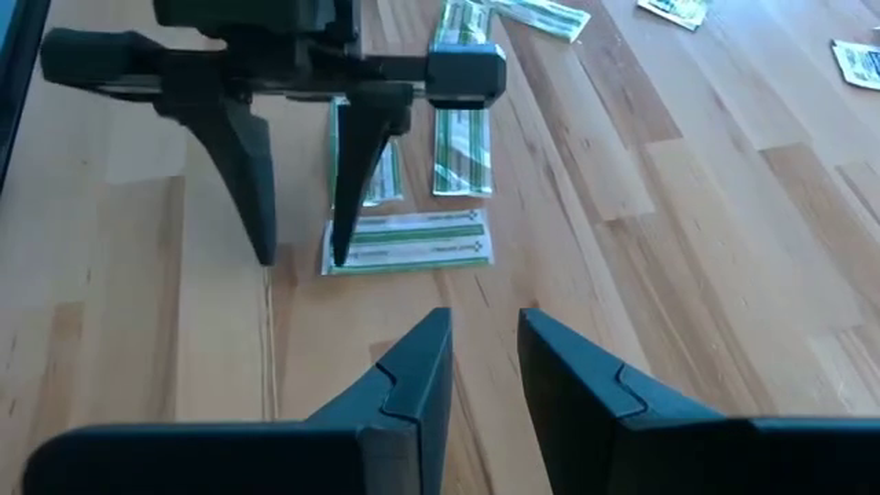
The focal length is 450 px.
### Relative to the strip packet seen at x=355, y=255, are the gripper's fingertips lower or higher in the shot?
The gripper's fingertips are lower in the shot.

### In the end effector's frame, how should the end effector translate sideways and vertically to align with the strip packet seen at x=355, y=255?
Shift 61 mm left and 32 mm down.

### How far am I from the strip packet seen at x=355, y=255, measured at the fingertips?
144 mm, roughly.

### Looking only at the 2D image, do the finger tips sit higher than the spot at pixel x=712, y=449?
Yes.

